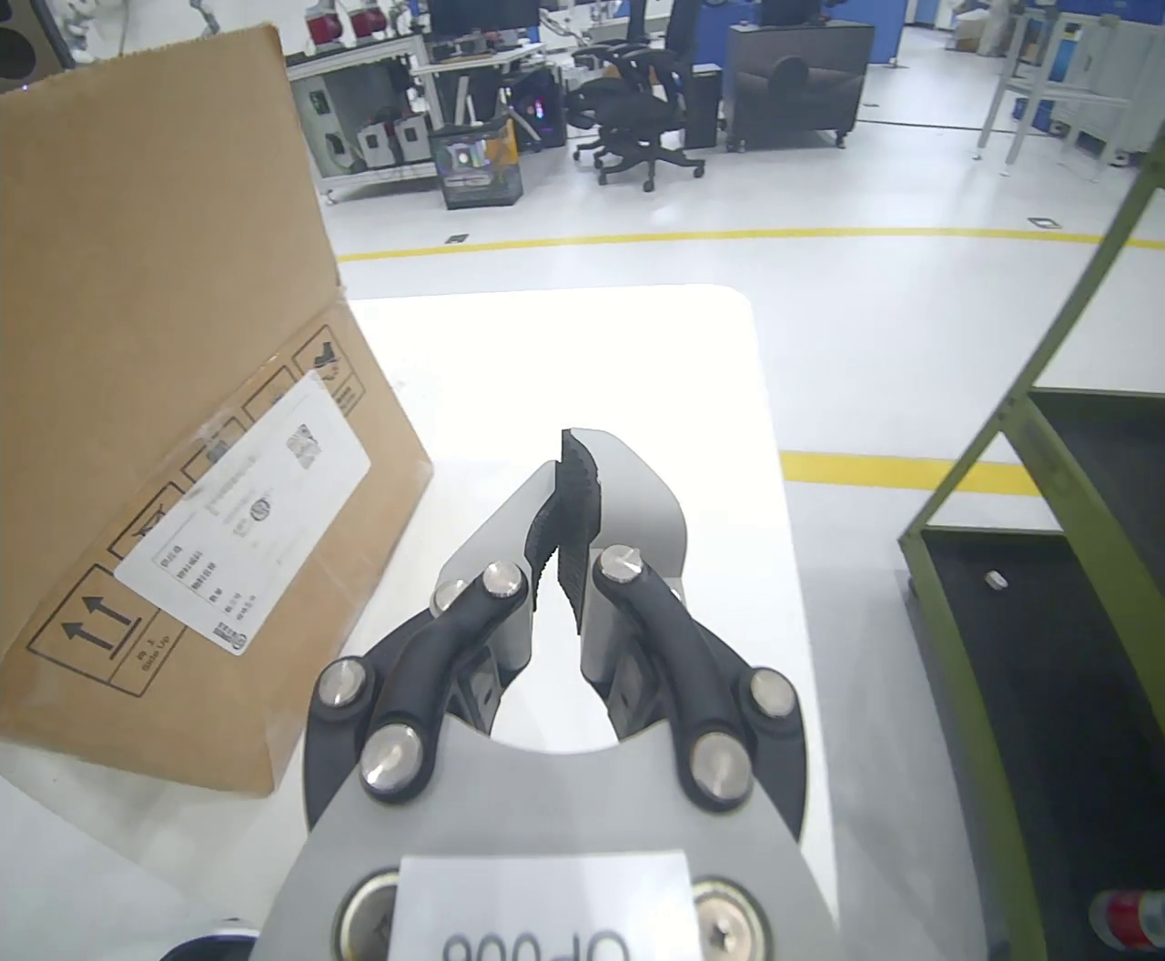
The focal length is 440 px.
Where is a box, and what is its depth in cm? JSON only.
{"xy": [196, 391], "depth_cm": 18.2}
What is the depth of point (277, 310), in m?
0.216
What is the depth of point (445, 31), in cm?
248.2
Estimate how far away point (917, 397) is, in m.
1.185
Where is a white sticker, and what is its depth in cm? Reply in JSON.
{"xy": [228, 549], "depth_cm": 20.2}
